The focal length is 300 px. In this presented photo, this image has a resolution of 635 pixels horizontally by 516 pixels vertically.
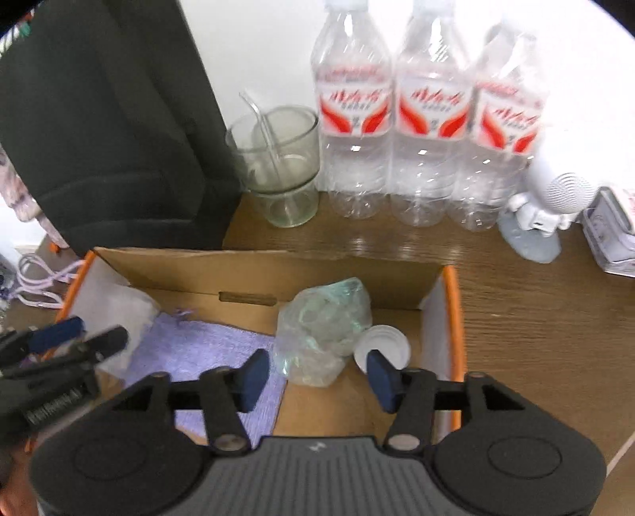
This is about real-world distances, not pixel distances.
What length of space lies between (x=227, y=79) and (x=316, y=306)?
0.776ft

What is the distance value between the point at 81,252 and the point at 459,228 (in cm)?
48.6

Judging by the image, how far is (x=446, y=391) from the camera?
0.273 ft

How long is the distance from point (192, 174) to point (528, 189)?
315mm

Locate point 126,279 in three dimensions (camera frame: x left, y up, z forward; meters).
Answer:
(0.208, 0.007, 0.272)

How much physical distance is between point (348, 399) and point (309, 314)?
0.254ft

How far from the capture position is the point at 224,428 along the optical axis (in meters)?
0.061

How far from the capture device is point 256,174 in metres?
0.240

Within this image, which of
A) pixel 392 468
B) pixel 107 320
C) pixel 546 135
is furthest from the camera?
pixel 107 320

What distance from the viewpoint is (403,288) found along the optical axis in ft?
0.700

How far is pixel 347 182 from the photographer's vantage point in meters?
0.279

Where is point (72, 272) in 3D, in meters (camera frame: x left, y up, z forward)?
(0.354, 0.019, 0.316)

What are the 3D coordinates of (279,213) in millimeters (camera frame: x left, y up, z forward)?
(39, 73, 293)

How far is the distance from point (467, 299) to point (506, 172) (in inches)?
4.83

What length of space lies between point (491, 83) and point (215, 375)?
0.828 ft

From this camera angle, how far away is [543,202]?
21.2 cm

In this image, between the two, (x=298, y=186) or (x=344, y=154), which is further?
(x=298, y=186)

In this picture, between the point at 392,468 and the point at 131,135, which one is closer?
the point at 392,468

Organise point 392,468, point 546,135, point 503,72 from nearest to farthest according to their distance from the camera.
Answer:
1. point 392,468
2. point 503,72
3. point 546,135

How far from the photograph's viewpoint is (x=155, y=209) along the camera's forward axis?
0.240 metres

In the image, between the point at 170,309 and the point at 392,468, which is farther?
the point at 170,309

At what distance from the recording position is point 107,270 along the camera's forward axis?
0.826 ft

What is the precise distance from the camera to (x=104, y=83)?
12.7 cm
